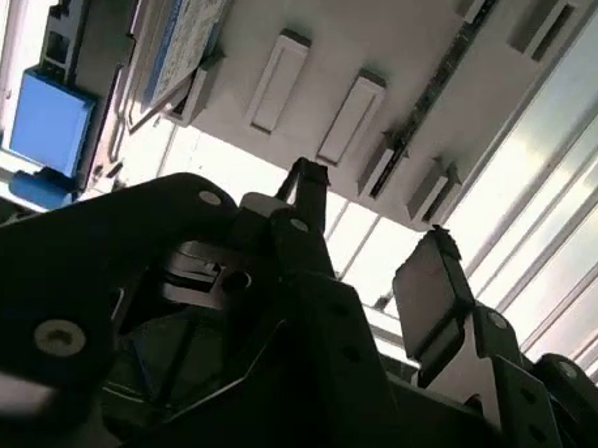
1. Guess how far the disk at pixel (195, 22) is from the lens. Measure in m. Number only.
0.218
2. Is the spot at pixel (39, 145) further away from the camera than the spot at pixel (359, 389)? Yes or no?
Yes
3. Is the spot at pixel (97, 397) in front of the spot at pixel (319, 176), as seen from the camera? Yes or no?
Yes
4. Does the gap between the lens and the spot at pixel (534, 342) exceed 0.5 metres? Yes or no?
No
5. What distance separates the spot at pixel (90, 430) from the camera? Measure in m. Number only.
0.065
